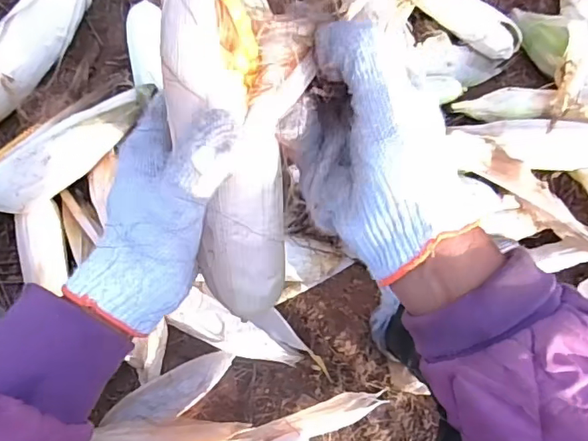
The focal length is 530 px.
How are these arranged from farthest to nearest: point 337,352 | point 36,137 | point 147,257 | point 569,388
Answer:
point 337,352
point 36,137
point 147,257
point 569,388

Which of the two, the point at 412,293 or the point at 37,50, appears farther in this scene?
the point at 37,50

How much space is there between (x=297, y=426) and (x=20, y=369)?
1.542 ft

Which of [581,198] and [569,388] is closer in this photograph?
[569,388]

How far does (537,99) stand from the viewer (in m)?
0.713

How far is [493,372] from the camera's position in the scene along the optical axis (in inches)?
9.29

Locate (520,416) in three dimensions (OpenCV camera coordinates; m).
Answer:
(0.104, 0.090, 0.232)

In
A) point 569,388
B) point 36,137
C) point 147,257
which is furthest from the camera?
point 36,137

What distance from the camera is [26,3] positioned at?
2.225 ft

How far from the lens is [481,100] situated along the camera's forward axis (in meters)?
0.717

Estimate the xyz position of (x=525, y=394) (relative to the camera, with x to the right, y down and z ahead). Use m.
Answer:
(0.105, 0.079, 0.229)

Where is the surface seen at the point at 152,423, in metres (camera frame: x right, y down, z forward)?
(-0.180, 0.259, 0.639)

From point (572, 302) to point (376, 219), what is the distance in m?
0.107

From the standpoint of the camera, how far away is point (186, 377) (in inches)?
26.56

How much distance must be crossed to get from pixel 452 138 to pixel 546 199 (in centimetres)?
15.3

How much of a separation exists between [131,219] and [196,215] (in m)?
0.032

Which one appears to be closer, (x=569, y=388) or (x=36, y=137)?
(x=569, y=388)

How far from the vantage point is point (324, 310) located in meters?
0.730

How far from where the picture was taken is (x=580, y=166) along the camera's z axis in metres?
0.712

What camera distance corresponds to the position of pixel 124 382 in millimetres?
687

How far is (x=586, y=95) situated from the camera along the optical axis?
2.340 feet

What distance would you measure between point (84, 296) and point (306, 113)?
142 mm

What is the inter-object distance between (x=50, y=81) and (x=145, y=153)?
53.6 centimetres
